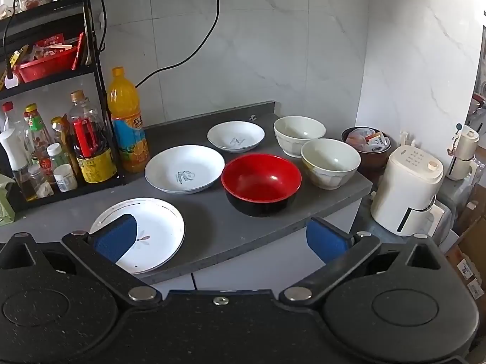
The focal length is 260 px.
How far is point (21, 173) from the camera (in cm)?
55.8
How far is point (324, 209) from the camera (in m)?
0.570
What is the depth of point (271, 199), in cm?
57.9
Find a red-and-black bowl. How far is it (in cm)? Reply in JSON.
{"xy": [261, 183], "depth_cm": 61.7}
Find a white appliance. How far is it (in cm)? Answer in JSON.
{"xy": [407, 191], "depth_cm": 67.6}
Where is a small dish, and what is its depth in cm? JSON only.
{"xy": [235, 136], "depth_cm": 86.0}
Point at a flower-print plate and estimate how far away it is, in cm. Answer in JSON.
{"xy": [157, 232], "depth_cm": 52.5}
